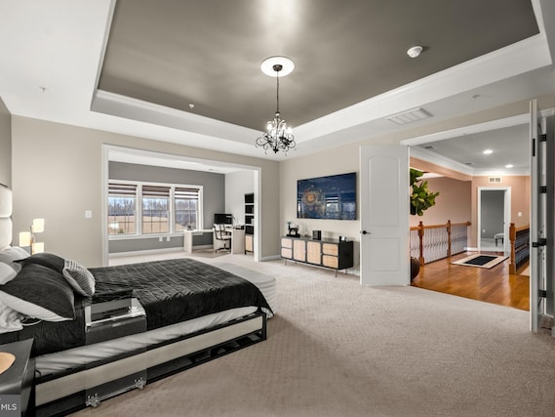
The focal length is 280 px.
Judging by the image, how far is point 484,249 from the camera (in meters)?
9.10

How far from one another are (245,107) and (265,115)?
1.51 ft

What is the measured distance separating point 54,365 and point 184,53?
2.90 meters

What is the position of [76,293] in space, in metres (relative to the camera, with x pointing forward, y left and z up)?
(2.34, 1.75, -0.74)

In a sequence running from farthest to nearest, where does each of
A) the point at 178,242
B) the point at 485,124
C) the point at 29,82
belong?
the point at 178,242
the point at 485,124
the point at 29,82

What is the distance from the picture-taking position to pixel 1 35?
2.11 metres

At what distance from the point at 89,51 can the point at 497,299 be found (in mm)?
5749

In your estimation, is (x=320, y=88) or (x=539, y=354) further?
(x=320, y=88)

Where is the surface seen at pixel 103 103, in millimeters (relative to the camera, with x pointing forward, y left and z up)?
(3774, 2433, 1471)

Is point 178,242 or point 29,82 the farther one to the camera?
point 178,242

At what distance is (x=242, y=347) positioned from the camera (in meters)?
2.59

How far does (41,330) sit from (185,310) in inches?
37.3

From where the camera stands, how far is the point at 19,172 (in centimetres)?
376

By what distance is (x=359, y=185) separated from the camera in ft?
17.9

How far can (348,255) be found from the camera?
544 centimetres

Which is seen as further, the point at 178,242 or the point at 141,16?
the point at 178,242

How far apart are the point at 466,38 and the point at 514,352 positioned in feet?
9.68

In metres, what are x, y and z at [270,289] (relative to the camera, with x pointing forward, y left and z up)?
(3.23, 0.09, -0.94)

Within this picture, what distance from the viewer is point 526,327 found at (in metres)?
3.13

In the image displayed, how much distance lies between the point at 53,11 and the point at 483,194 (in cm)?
1507

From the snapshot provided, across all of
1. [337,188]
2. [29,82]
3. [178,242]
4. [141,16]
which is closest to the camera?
[141,16]

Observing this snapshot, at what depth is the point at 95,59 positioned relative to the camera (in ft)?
8.15

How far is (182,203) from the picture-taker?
28.7ft
